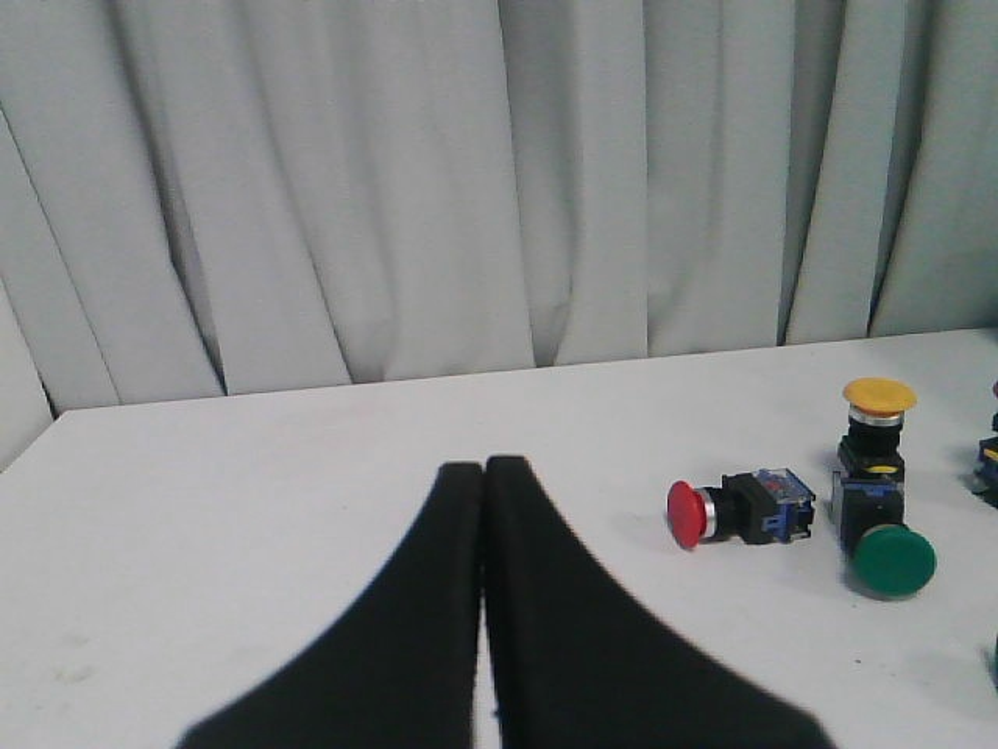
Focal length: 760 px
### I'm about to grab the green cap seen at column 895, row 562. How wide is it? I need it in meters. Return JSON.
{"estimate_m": 0.037}

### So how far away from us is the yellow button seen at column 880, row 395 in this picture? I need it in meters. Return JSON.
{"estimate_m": 0.440}

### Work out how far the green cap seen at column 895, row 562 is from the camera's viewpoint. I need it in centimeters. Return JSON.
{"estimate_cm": 38.3}

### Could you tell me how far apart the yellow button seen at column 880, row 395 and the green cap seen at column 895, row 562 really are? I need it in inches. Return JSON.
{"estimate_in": 3.9}

